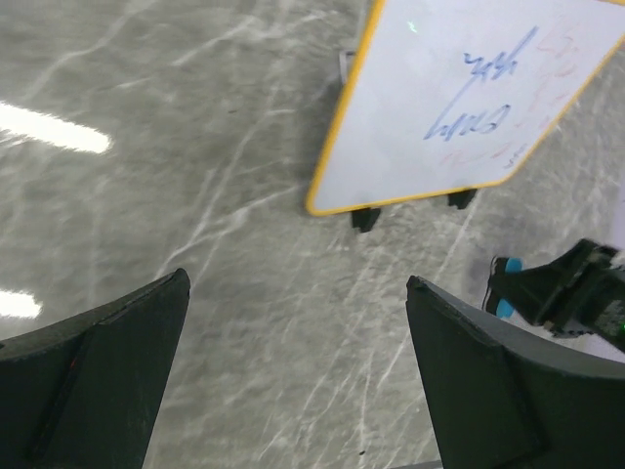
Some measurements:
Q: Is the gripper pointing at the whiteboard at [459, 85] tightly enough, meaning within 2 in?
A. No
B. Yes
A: A
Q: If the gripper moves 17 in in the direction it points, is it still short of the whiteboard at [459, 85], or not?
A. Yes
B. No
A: B
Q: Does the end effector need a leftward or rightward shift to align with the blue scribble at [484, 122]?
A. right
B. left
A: A
